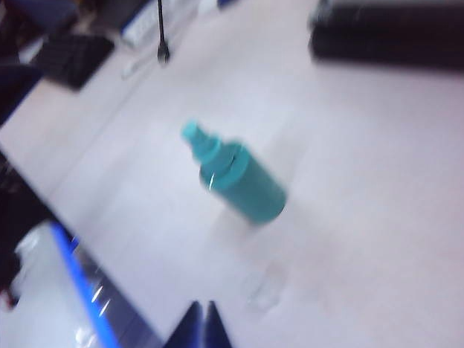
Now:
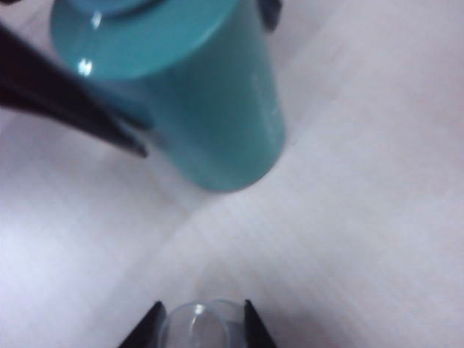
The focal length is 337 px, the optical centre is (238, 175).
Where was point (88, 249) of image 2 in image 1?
[216, 259]
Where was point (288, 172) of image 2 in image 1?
[292, 207]
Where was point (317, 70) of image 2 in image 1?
[297, 164]
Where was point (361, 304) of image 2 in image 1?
[327, 248]
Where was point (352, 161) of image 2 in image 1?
[316, 196]
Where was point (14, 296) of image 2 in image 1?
[188, 287]
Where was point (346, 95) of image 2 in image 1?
[310, 171]
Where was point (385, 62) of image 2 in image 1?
[323, 154]
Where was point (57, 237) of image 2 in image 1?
[202, 258]
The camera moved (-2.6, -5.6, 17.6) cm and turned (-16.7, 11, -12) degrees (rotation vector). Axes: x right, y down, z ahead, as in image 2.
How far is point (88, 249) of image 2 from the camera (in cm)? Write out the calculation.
In image 1: (216, 259)
Lens distortion: small
Corrected for the turn = (216, 259) rotated by (16.7, -11, 12) degrees = (144, 147)
Parallax in y = 147 - 249 = -102 px
Pixels from centre = 147 - 175 = -28 px
Depth = (focal length * move down - pixels from centre * move ahead) / parallax = (337 * (-5.6) - (-28) * 17.6) / (-102) = (-1887.2 - (-492.8)) / (-102) = -1394.4 / (-102) = 13.7 cm
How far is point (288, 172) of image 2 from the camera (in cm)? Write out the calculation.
In image 1: (292, 207)
Lens distortion: small
Corrected for the turn = (292, 207) rotated by (16.7, -11, 12) degrees = (230, 112)
Parallax in y = 112 - 172 = -60 px
Pixels from centre = 112 - 175 = -63 px
Depth = (focal length * move down - pixels from centre * move ahead) / parallax = (337 * (-5.6) - (-63) * 17.6) / (-60) = (-1887.2 - (-1108.8)) / (-60) = -778.4 / (-60) = 13.0 cm
